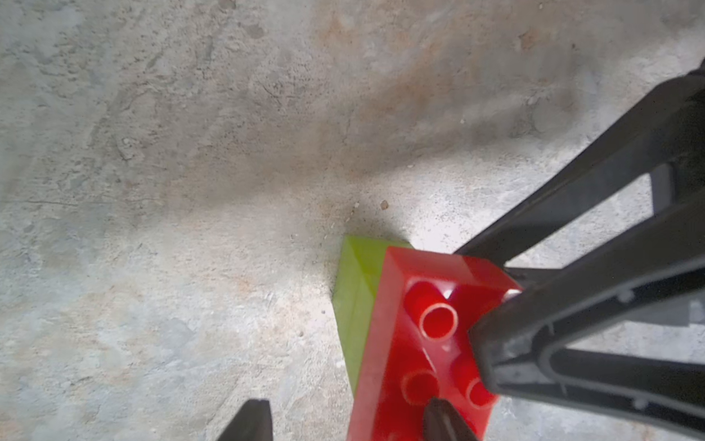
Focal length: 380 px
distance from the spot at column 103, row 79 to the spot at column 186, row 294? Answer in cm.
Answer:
Around 8.0 cm.
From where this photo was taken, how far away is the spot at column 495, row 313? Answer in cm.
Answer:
The spot at column 495, row 313 sits about 8.9 cm away.
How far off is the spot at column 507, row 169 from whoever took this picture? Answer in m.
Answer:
It's roughly 0.163 m from the lens.
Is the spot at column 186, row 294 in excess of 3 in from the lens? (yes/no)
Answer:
yes
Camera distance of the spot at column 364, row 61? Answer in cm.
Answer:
14.0 cm, roughly.
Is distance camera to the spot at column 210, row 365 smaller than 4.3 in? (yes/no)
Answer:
no
